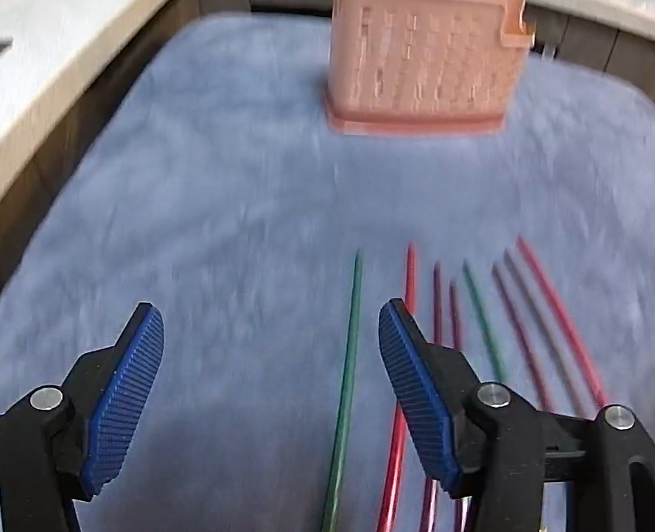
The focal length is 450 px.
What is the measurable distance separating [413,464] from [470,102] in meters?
0.318

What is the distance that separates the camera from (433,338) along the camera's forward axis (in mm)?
296

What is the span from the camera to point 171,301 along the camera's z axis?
0.947ft

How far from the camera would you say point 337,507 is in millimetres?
229

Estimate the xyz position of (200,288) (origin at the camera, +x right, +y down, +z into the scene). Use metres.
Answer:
(-0.085, 0.016, 0.297)

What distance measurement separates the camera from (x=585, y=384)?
282 millimetres

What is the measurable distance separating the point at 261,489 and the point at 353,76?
1.046ft

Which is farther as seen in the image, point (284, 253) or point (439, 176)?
point (439, 176)

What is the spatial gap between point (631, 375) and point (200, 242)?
0.346 meters

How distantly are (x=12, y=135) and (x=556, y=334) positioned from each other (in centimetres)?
45.4

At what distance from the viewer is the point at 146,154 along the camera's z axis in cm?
36.5

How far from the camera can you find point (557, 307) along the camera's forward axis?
316 mm

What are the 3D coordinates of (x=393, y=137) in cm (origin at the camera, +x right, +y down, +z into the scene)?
(6.4, -11.8, 40.9)

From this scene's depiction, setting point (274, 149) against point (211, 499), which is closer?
point (211, 499)

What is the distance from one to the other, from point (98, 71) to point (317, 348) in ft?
1.222

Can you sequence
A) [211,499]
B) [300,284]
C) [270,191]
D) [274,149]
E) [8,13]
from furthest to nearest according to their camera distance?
[8,13] → [274,149] → [270,191] → [300,284] → [211,499]

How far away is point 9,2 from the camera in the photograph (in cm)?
44.9

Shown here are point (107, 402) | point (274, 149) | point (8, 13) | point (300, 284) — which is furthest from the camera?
point (8, 13)

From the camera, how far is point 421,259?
1.086 ft

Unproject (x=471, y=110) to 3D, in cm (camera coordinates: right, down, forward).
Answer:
(14.3, -14.3, 40.4)

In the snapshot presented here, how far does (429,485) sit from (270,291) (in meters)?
0.163

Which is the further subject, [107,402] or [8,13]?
[8,13]

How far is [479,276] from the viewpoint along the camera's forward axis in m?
0.328
